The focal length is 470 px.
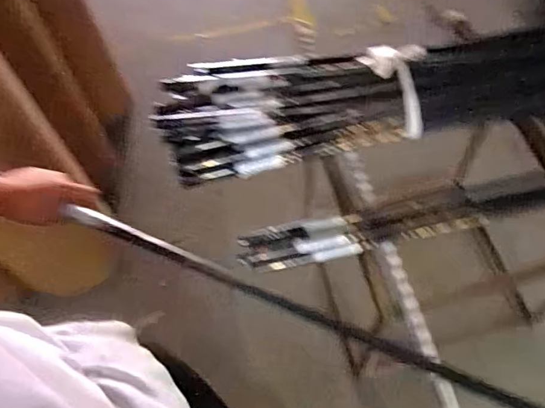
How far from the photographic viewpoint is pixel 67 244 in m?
1.356

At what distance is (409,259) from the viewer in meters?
0.975

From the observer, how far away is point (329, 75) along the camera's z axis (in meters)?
0.907

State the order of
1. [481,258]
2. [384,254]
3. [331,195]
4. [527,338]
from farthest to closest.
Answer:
[331,195], [527,338], [481,258], [384,254]

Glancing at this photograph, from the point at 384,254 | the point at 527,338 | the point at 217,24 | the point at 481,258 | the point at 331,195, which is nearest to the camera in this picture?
the point at 384,254

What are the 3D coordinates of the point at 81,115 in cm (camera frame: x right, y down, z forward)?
(-53.3, -25.0, 138.3)

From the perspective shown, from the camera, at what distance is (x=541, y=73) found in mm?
878

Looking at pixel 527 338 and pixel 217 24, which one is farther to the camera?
pixel 217 24

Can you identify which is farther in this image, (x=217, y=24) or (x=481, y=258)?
(x=217, y=24)

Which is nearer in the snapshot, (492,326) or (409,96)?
(409,96)

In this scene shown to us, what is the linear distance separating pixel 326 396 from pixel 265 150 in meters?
0.784

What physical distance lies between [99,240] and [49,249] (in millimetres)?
128

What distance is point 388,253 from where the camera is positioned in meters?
0.842

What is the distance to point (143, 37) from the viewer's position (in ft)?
6.820

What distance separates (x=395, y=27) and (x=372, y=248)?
1487 mm

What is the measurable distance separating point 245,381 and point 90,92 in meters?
0.928

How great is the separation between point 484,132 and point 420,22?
0.948 meters

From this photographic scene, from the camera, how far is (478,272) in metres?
0.939

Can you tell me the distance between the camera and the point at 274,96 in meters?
0.893

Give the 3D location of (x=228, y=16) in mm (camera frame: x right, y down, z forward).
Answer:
(-184, -810, 2052)

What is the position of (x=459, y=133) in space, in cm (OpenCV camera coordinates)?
(51.7, -19.6, 125.3)

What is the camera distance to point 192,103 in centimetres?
89.3

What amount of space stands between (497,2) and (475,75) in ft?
4.156
